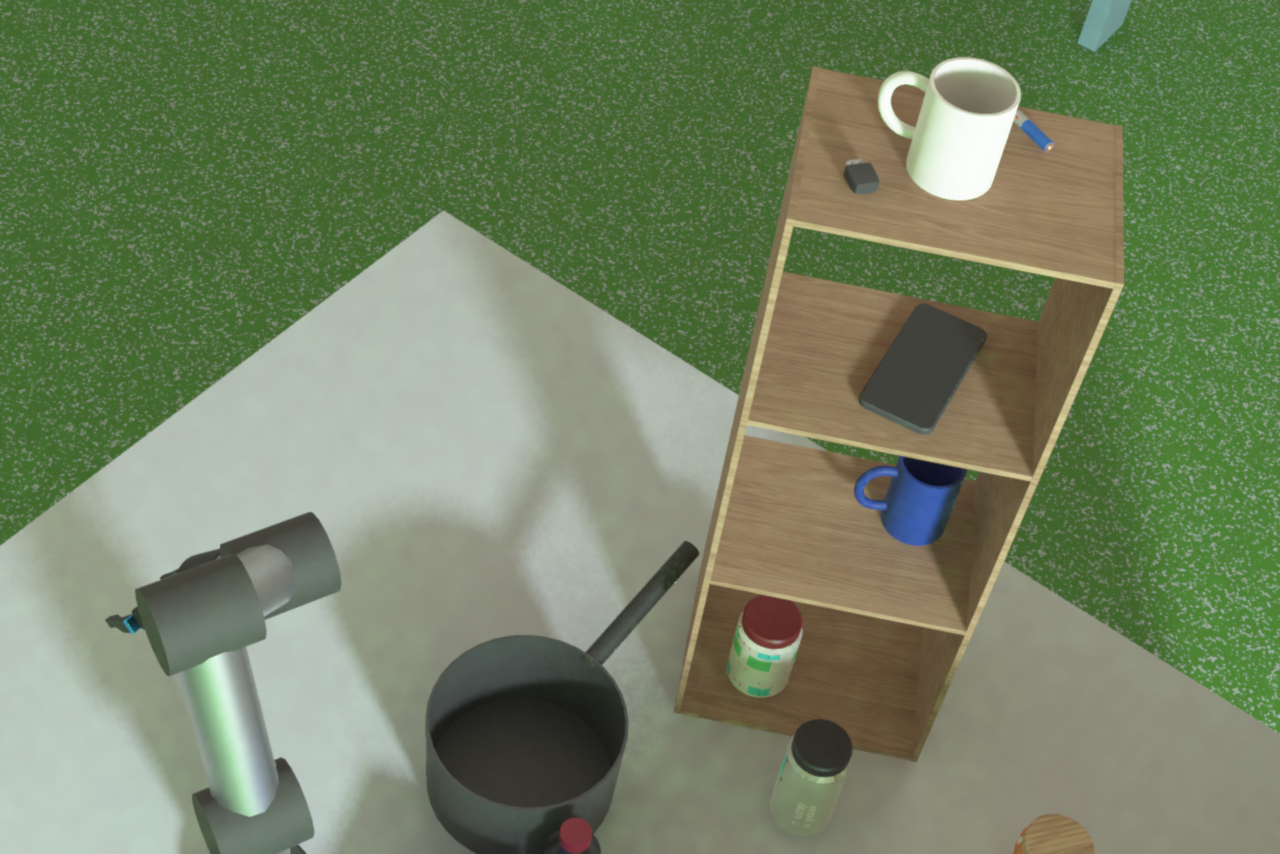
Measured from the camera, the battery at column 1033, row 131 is 152 cm away.
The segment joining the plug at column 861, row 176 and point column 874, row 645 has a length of 75 cm.
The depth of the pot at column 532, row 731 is 194 cm.
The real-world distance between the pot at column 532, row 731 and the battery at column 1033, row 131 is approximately 83 cm.
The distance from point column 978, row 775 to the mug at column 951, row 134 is 82 cm.
